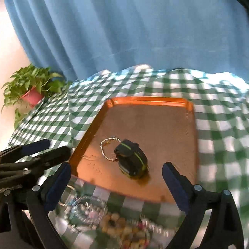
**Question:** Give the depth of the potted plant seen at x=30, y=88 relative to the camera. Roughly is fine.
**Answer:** 479 millimetres.

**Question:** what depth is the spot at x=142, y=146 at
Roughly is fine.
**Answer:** 229 millimetres.

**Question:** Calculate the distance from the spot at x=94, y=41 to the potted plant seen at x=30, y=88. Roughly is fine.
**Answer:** 425 millimetres.

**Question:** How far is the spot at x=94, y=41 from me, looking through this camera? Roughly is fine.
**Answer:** 450 millimetres.

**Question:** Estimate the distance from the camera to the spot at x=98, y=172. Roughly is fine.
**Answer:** 211 millimetres.

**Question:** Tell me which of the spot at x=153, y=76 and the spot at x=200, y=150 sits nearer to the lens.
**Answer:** The spot at x=200, y=150.

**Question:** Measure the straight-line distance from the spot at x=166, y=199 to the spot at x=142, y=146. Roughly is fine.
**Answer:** 113 millimetres.

